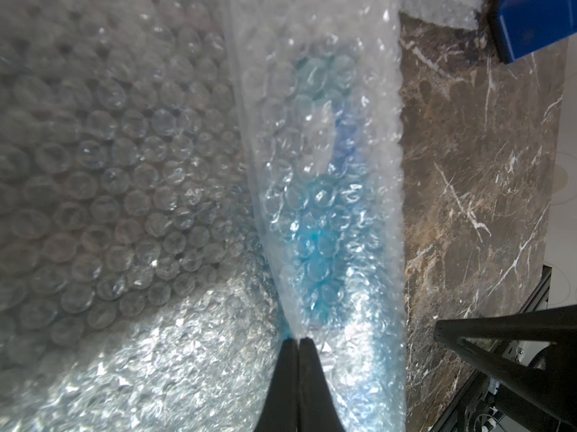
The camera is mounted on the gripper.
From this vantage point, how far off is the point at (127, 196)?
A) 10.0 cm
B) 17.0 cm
A)

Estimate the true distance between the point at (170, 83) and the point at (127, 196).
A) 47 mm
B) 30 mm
A)

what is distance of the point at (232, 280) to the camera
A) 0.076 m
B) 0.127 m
B)

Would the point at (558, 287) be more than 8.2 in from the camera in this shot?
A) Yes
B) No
A)

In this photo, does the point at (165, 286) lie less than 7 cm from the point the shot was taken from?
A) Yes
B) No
B)

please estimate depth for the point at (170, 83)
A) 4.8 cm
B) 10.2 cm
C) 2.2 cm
B)

